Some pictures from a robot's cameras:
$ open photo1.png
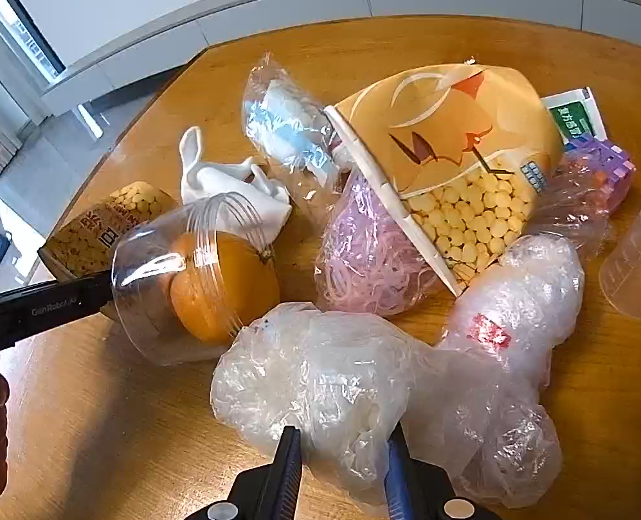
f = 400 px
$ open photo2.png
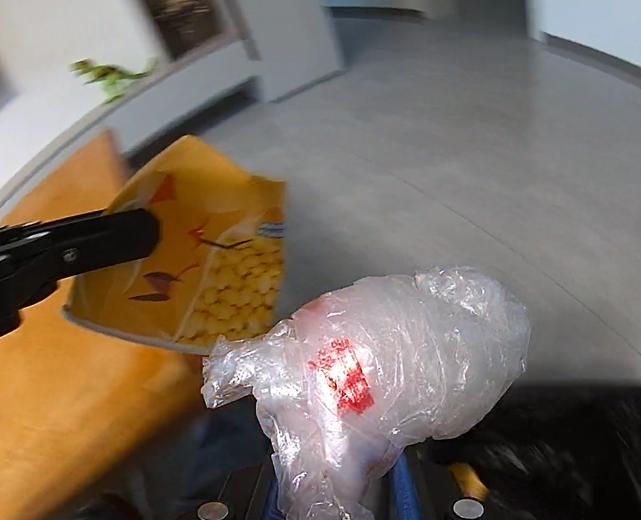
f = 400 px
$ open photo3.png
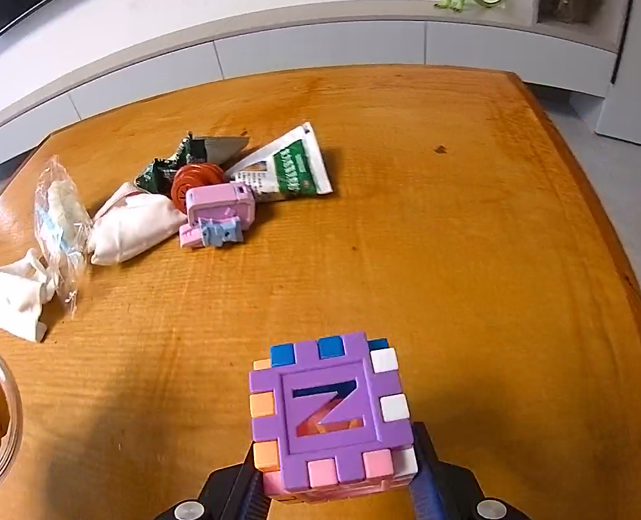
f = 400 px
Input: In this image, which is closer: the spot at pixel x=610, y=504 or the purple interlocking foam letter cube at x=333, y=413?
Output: The purple interlocking foam letter cube at x=333, y=413
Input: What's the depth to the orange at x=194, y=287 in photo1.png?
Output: About 17.9 cm
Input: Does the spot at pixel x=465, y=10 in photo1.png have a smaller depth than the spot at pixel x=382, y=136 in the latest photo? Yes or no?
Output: No
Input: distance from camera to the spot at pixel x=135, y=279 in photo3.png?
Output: About 25.7 cm
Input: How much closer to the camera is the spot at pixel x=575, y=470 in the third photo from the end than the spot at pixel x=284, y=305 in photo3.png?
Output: 9.8 cm
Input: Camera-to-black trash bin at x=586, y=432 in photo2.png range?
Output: About 35.7 cm
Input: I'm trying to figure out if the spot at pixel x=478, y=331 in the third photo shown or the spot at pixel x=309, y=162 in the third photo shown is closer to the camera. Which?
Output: The spot at pixel x=478, y=331 in the third photo shown
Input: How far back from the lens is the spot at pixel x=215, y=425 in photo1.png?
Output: About 19.2 cm
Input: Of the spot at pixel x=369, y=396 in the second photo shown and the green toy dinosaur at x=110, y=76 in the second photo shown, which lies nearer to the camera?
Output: The spot at pixel x=369, y=396 in the second photo shown
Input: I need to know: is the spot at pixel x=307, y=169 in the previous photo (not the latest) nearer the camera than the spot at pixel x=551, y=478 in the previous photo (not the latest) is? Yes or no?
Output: No
